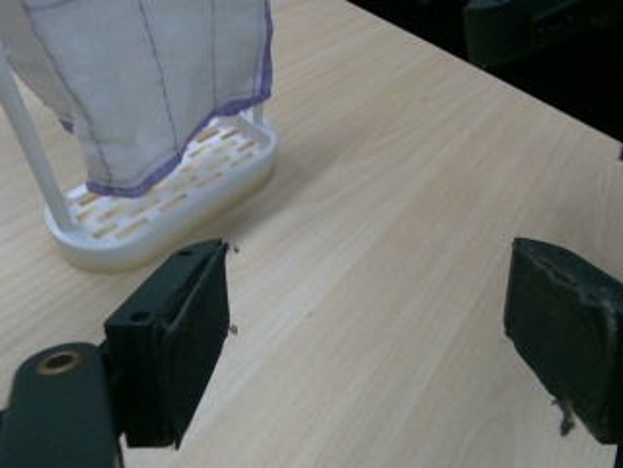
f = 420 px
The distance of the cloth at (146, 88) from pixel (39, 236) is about 0.13 metres.
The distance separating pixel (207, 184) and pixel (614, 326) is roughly 0.26 metres.
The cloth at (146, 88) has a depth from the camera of 0.20 metres.
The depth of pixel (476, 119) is 0.43 metres.
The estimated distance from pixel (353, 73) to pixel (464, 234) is 0.23 metres.
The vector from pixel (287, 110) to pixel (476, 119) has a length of 0.20 metres.
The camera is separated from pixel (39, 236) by 0.26 metres.
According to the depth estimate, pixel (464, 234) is 0.32 metres from the camera.
